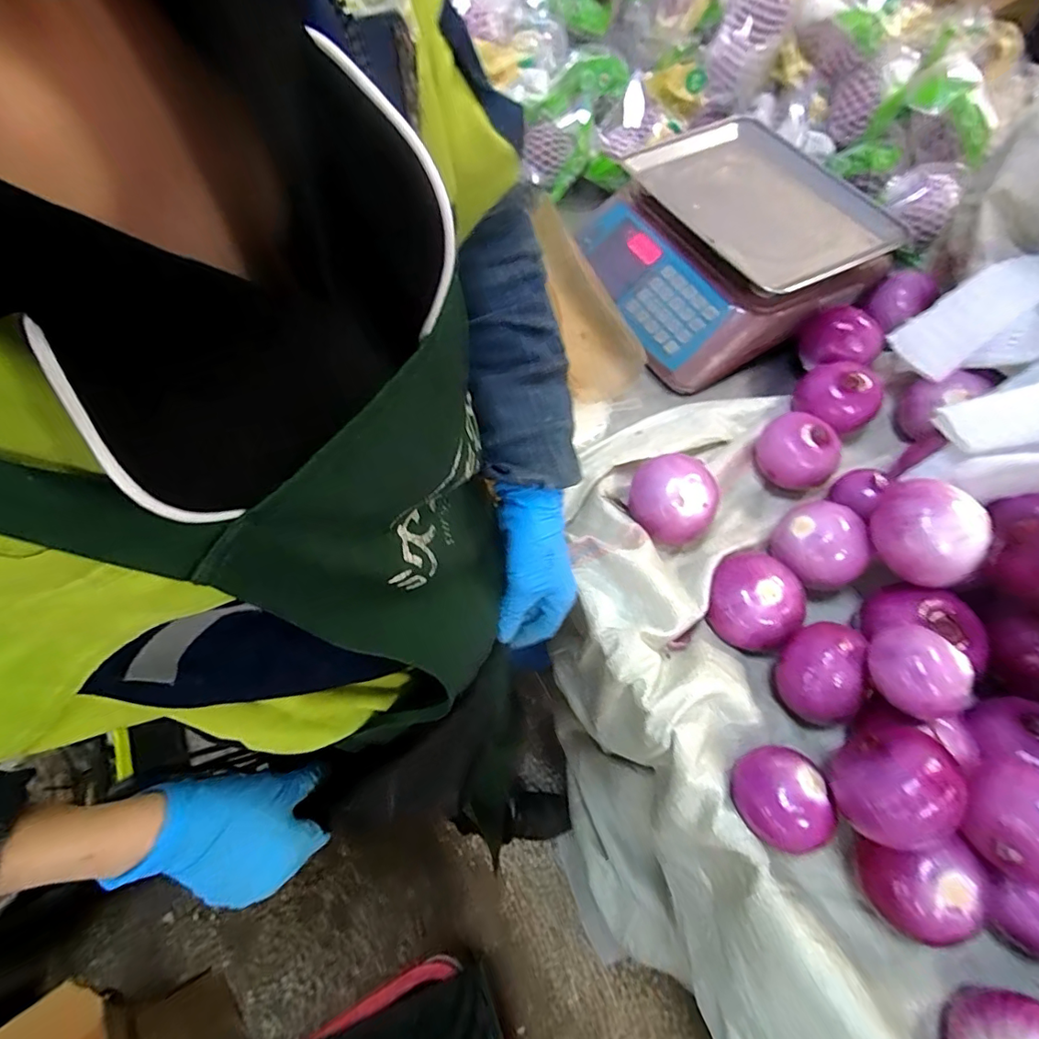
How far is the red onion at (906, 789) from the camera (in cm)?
36.2
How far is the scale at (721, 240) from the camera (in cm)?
71.2
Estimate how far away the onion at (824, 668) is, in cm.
44.5
